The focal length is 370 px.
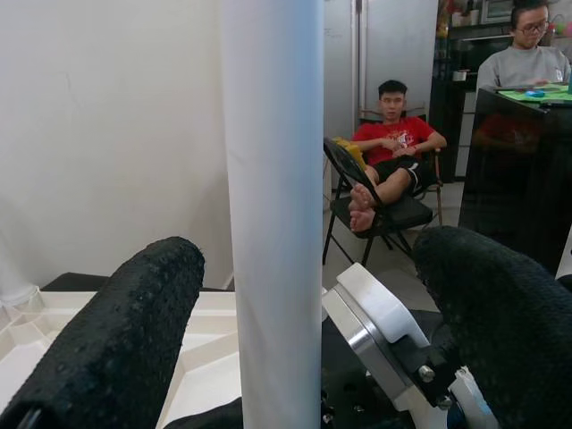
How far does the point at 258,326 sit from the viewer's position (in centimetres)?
11.0

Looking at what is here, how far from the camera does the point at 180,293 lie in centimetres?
8.1

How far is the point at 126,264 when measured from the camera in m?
0.079

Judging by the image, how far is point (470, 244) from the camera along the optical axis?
0.272 ft

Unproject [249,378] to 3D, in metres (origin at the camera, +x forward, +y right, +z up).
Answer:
(0.114, -0.012, -0.051)

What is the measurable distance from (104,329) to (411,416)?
13.6cm

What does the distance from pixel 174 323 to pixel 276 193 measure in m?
0.041

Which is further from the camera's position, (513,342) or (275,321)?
(275,321)

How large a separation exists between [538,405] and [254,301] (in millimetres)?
70

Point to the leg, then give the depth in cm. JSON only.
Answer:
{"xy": [273, 206], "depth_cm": 9.8}

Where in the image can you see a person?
(393, 147)

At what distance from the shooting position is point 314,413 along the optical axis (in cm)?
11.3

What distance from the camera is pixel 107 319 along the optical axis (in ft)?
0.204

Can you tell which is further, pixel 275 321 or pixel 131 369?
pixel 275 321

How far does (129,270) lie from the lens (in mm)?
75

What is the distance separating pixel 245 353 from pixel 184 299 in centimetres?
4.0

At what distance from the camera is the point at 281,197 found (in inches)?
3.84

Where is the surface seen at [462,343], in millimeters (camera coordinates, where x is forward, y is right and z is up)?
(81, 39, -29)
